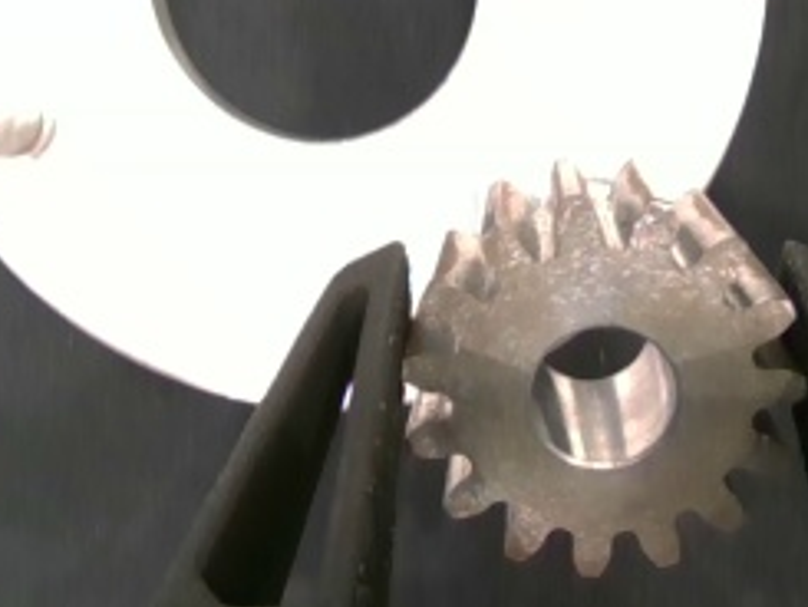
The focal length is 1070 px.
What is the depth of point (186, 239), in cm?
17.4
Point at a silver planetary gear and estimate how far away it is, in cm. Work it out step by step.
Position in the image: (605, 311)
Edge pixels: (512, 557), (678, 198)
Span in the image = √((678 − 512)² + (557 − 198)²) = 396 px
Actual span ≈ 4.2 cm
Depth = focal length × actual span ÷ span in the image = 1070 × 4.2 ÷ 396 = 11.3 cm
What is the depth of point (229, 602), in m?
0.081
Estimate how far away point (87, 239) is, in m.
0.175
